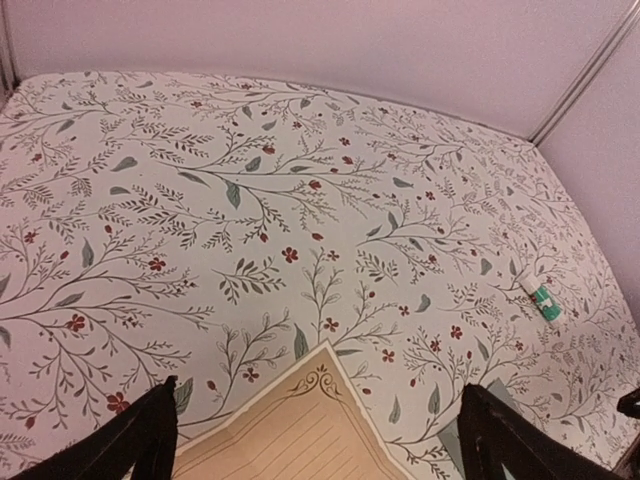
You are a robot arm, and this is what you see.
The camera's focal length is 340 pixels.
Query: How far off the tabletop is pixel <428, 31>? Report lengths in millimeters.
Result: About 147 millimetres.
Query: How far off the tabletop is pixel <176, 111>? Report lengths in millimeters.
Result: About 0 millimetres.
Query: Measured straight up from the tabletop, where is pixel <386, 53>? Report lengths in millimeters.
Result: About 80 millimetres.
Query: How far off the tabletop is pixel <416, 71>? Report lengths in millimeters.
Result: About 63 millimetres.
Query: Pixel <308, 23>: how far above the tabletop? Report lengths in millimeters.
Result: About 100 millimetres.
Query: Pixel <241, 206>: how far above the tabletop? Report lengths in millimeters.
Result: About 0 millimetres.
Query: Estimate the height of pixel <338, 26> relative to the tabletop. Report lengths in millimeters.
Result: About 107 millimetres.
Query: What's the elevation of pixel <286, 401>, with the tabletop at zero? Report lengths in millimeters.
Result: About 55 millimetres.
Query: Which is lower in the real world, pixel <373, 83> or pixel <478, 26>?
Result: Pixel <373, 83>.
